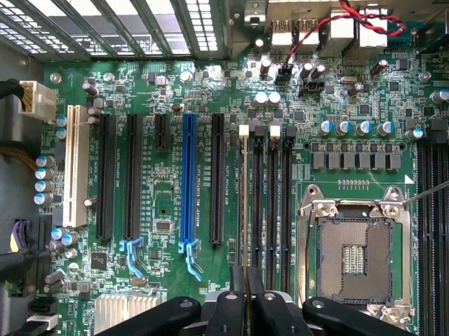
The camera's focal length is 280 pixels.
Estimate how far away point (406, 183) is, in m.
0.19
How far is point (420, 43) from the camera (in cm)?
19.4
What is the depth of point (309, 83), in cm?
19.2
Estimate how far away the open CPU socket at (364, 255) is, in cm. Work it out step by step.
Physical size ≈ 7.5 cm
Edge pixels: (300, 255), (408, 256)
Size in pixels = √((408 − 300)² + (256 − 255)²) = 108 px
Distance = focal length × physical size / size in pixels = 280 × 7.5 / 108 = 19.4 cm
